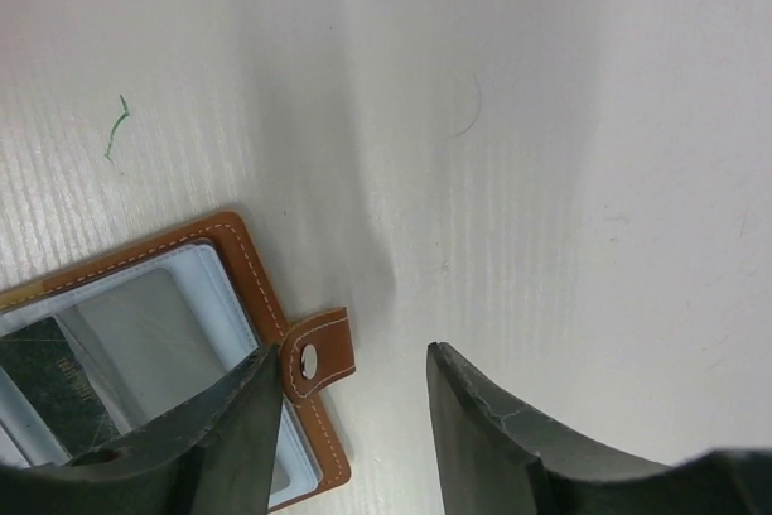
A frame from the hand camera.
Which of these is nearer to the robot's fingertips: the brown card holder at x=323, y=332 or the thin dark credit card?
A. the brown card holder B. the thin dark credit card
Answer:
A
